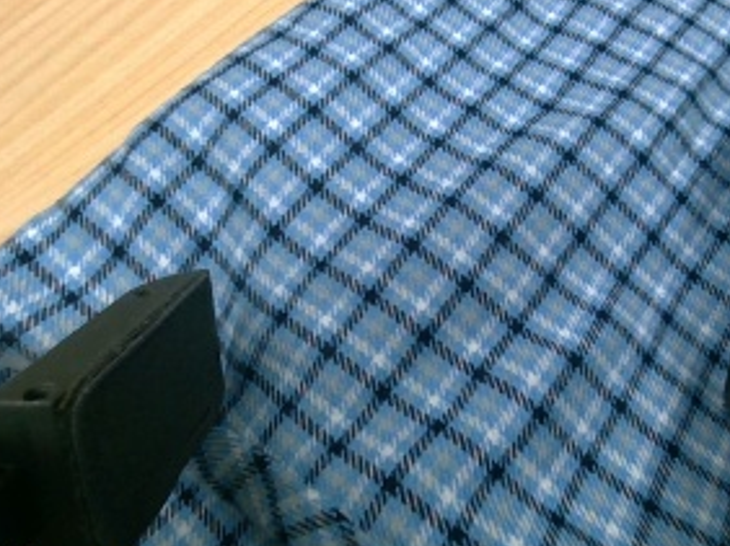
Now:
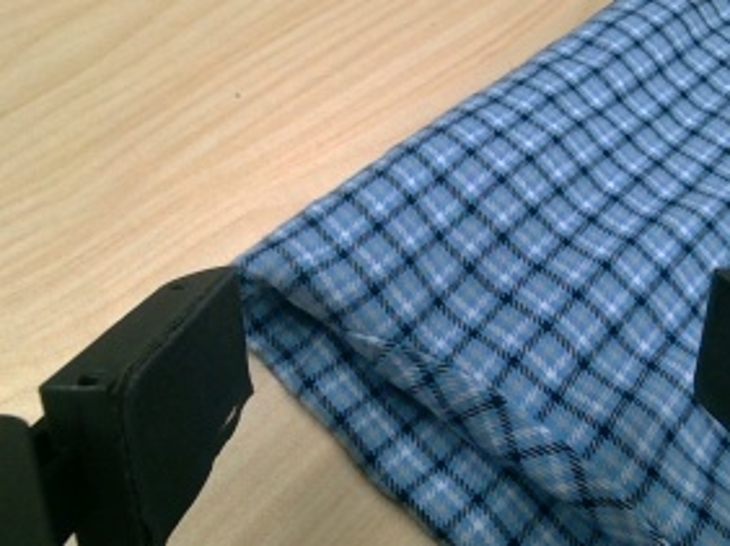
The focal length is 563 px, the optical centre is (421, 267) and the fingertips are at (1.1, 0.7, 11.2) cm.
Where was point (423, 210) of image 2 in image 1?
[178, 213]
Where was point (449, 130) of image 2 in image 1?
[206, 88]
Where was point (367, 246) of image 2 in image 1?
[106, 283]
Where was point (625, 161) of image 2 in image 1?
[456, 87]
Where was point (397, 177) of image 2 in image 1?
[135, 171]
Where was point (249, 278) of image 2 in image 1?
out of view
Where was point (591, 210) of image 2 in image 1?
[404, 166]
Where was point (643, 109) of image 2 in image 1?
[486, 10]
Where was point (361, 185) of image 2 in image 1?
[92, 191]
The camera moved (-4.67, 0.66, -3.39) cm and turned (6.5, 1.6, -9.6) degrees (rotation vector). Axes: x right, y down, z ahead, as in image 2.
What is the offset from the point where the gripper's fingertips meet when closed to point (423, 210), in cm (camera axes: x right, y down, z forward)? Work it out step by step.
In image 1: (178, 213)
Lens distortion: small
Corrected for the turn = (178, 213) rotated by (-6.5, -1.6, 9.6) degrees = (169, 235)
Shift in x = 169 − 423 = -254 px
Pixels from centre = 169 − 421 = -252 px
Depth = (focal length × move right − pixels from centre × move ahead) ÷ shift = (563 × (-4.67) − (-252) × (-3.39)) ÷ (-254) = (-2629.21 − 854.28) ÷ (-254) = -3483.49 ÷ (-254) = 13.7 cm
Right of the camera = (x − centre x) × depth ÷ focal length = (423 − 421) × 13.7 ÷ 563 = 0.0 cm
Down from the camera = (y − centre y) × depth ÷ focal length = (210 − 267) × 13.7 ÷ 563 = -1.4 cm
From the fingertips = (right, down, depth) − fingertips = (0.0, -1.4, 13.7) − (1.1, 0.7, 11.2) = (-1.1, -2.1, 2.5) cm
Would the fingertips close on that exact spot? no
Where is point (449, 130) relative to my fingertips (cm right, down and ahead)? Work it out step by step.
In image 1: (206, 88)
Lens distortion: small
Corrected for the turn = (206, 88) rotated by (-6.5, -1.6, 9.6) degrees = (222, 121)
Shift in x = 222 − 449 = -227 px
Pixels from centre = 222 − 421 = -199 px
Depth = (focal length × move right − pixels from centre × move ahead) ÷ shift = (563 × (-4.67) − (-199) × (-3.39)) ÷ (-227) = (-2629.21 − 674.61) ÷ (-227) = -3303.82 ÷ (-227) = 14.6 cm
Right of the camera = (x − centre x) × depth ÷ focal length = (449 − 421) × 14.6 ÷ 563 = 0.7 cm
Down from the camera = (y − centre y) × depth ÷ focal length = (130 − 267) × 14.6 ÷ 563 = -3.6 cm
From the fingertips = (right, down, depth) − fingertips = (0.7, -3.6, 14.6) − (1.1, 0.7, 11.2) = (-0.4, -4.3, 3.4) cm
Would the fingertips close on that exact spot? no
